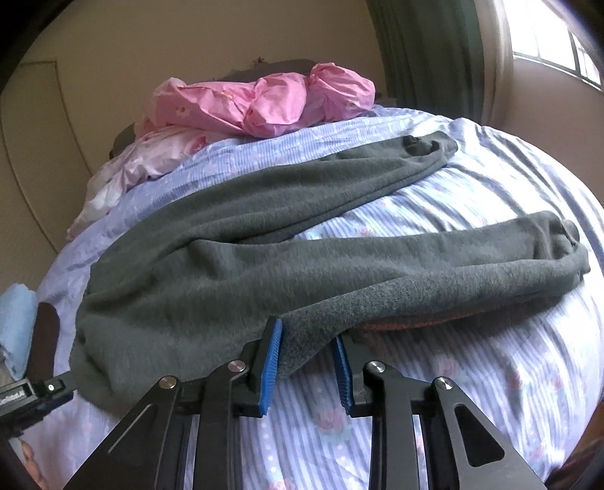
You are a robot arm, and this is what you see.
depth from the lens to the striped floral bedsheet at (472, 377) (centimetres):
13.1
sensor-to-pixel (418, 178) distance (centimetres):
31.8
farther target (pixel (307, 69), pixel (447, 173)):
pixel (307, 69)
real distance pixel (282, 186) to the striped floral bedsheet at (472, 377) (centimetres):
34.1
